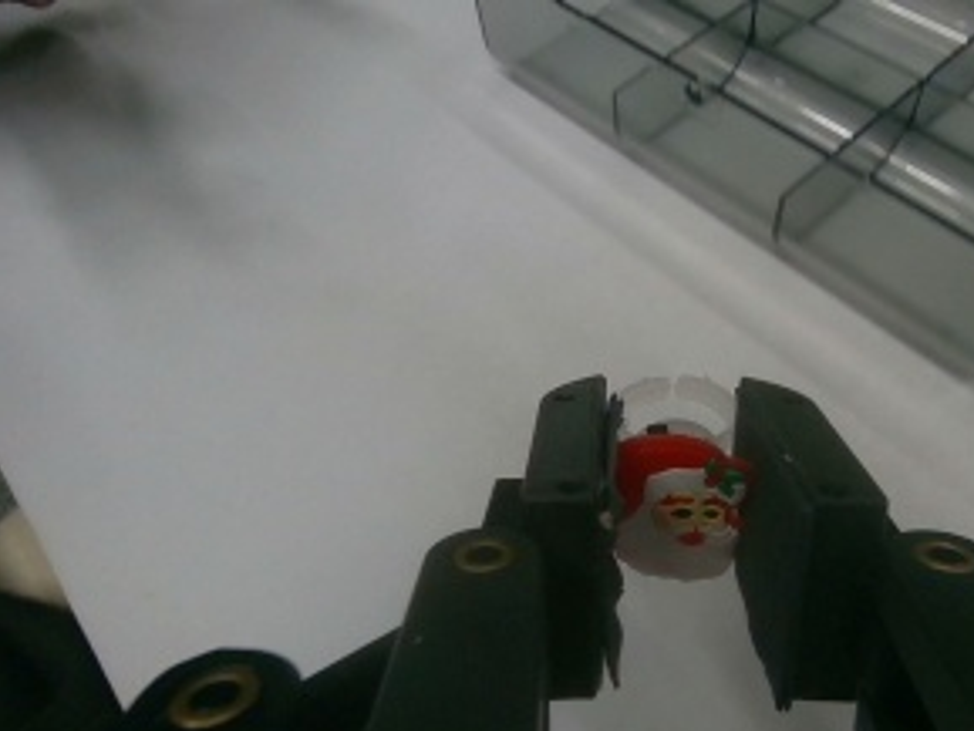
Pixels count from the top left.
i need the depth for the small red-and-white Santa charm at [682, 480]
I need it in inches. 3.4 inches or so.
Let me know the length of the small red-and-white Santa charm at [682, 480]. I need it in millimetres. About 26 millimetres, I think.
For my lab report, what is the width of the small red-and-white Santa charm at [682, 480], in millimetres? Close to 16 millimetres.
